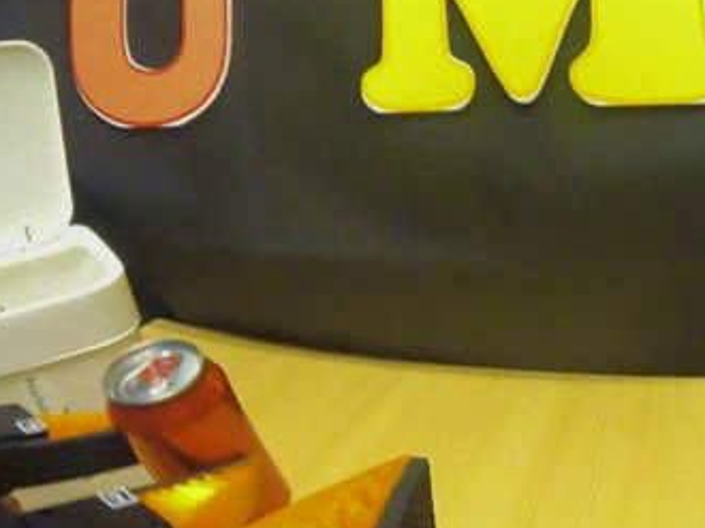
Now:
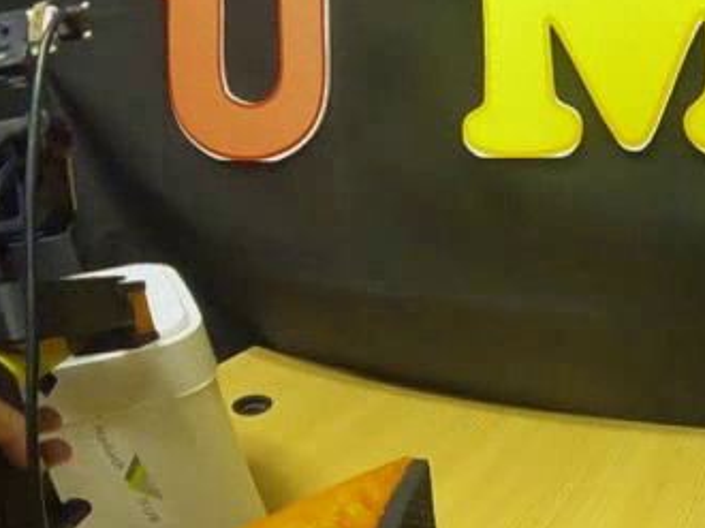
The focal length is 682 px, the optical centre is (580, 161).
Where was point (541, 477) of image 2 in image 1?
[445, 424]
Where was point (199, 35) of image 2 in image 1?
[103, 4]
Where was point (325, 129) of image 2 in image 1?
[226, 92]
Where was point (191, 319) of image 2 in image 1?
[111, 266]
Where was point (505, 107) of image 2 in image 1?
[401, 65]
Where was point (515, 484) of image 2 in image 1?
[421, 441]
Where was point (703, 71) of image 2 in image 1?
[587, 29]
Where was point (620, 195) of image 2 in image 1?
[510, 146]
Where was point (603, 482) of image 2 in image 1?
[505, 425]
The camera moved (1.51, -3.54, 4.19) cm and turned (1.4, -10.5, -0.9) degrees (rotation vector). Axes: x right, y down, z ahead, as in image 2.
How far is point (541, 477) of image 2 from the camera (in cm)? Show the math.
In image 1: (445, 424)
Lens distortion: too large to triangulate
Depth ≈ 61.7 cm
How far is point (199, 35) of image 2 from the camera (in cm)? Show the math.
In image 1: (103, 4)
Lens distortion: too large to triangulate
Depth ≈ 76.0 cm
